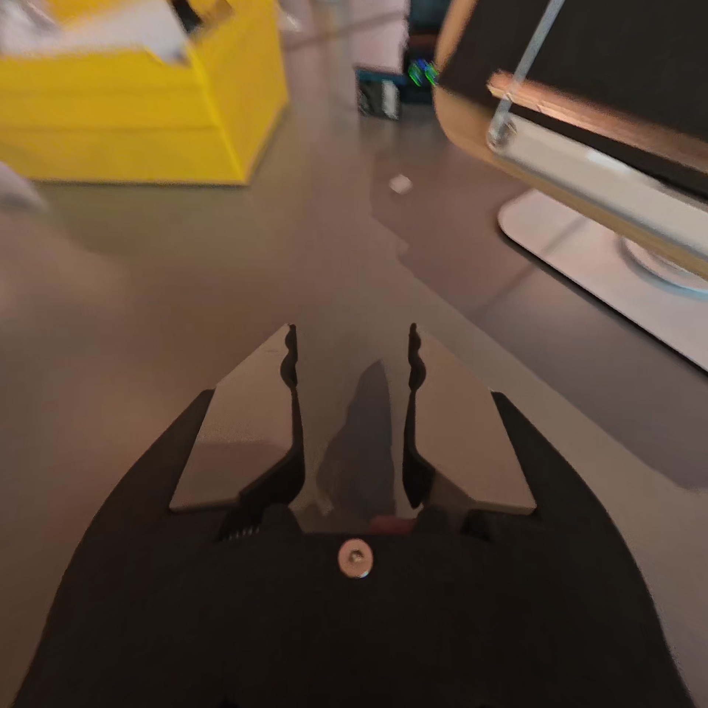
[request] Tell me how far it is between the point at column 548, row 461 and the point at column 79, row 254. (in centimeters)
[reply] Approximately 37.3 cm.
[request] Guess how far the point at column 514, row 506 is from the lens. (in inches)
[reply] Approximately 2.4 in.
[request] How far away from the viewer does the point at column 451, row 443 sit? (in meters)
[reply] Approximately 0.075 m.
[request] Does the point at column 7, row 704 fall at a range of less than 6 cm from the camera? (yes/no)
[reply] No.
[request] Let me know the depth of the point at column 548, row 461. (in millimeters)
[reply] Approximately 71 mm.
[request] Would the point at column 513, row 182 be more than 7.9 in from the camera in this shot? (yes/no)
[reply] Yes.
